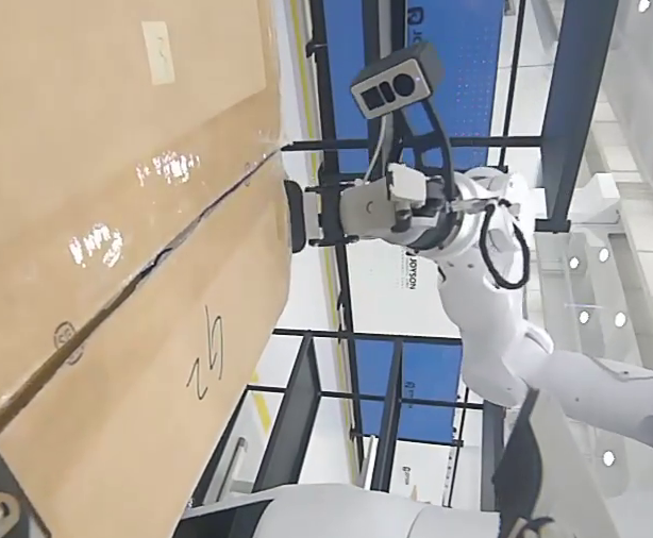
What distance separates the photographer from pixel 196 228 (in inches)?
9.23

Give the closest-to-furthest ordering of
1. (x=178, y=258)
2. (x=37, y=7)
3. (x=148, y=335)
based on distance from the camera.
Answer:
(x=37, y=7) < (x=148, y=335) < (x=178, y=258)

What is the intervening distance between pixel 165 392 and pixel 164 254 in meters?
0.056

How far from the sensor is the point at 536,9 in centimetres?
284.1

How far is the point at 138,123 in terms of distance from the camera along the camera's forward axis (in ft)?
0.618

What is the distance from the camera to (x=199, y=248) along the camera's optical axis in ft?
0.782

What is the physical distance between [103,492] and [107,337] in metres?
0.053

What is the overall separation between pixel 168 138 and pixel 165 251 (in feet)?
0.145

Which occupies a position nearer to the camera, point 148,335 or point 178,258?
point 148,335

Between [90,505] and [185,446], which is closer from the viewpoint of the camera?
[90,505]

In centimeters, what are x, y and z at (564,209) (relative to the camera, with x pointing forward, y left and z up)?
(99.3, -43.0, 10.4)

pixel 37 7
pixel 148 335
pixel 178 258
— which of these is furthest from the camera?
pixel 178 258

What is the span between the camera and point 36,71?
0.452 feet

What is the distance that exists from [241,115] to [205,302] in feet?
0.354

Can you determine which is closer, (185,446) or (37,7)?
(37,7)

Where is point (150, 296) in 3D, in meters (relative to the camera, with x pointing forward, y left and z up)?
(0.193, 0.067, -0.010)

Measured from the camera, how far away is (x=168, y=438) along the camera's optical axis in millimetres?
202

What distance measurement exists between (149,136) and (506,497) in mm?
170

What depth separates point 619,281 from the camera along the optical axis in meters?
4.874

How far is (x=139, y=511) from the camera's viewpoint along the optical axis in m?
0.178

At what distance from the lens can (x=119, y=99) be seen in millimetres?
177

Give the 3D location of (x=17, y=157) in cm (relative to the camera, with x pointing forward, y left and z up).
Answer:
(12.9, 7.9, 2.9)

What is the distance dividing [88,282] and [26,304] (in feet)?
0.091
